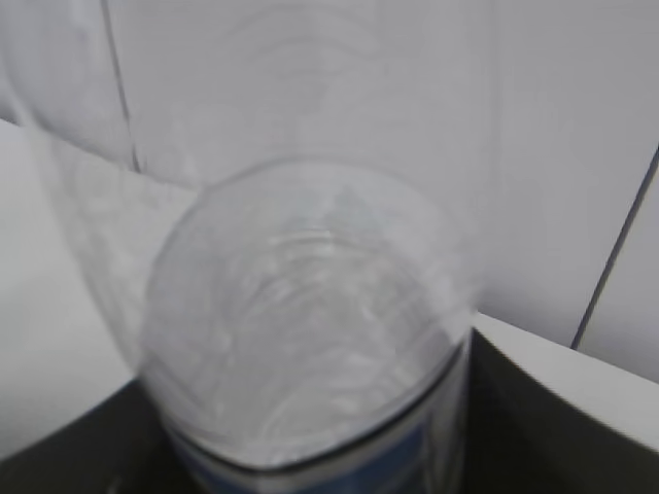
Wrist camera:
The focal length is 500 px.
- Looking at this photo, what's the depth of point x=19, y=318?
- 34.5 cm
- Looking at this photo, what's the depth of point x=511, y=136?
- 28.7 cm
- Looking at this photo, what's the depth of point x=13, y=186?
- 48.1 cm
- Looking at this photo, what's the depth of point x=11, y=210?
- 44.9 cm
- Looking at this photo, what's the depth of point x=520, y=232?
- 31.6 cm
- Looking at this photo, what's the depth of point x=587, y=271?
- 30.7 cm
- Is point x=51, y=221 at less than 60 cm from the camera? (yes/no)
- yes
